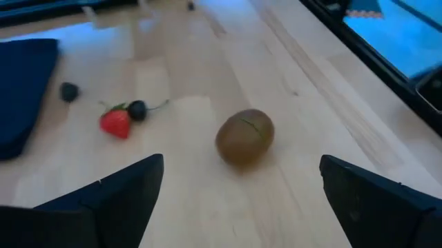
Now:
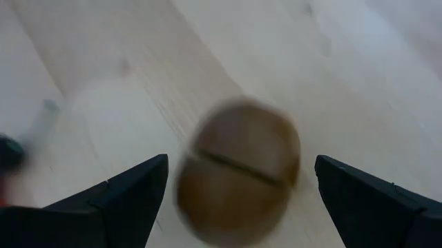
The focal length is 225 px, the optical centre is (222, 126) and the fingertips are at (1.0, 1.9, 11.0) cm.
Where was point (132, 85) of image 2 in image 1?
[205, 102]
